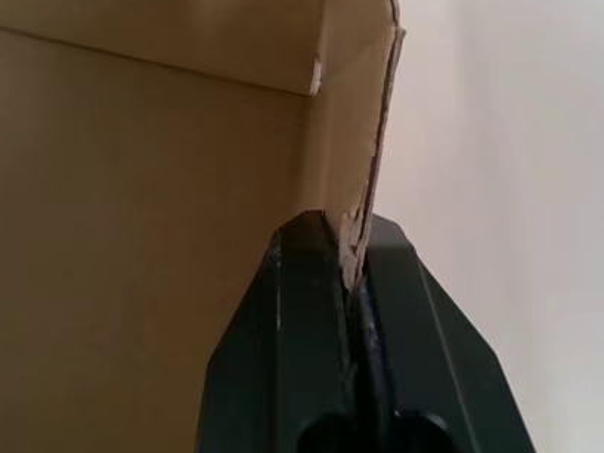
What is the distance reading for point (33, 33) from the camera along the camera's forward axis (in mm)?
114

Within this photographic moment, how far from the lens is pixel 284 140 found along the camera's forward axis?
0.405ft

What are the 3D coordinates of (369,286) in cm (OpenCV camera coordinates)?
(0.8, 0.7, 6.6)

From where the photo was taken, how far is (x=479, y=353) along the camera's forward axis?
6.4 centimetres

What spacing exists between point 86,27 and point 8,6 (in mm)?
15

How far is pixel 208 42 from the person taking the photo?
11.6 centimetres

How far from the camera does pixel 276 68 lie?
0.12 m

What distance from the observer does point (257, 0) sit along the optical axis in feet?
0.36

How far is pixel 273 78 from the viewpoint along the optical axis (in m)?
0.12

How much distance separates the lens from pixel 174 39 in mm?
115

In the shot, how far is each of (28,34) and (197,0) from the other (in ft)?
0.12

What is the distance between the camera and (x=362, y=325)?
6.3 cm

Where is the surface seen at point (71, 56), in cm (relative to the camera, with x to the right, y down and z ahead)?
(-4.7, -3.5, 11.7)

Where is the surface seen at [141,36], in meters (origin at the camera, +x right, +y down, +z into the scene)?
(-0.033, -0.039, 0.115)
